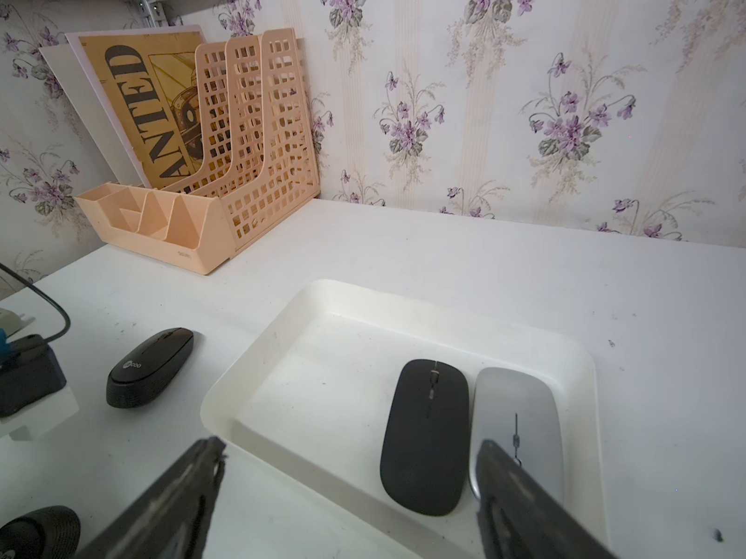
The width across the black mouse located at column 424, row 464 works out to 59 mm.
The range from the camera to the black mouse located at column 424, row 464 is 219 mm.
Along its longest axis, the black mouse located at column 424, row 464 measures 109 mm.
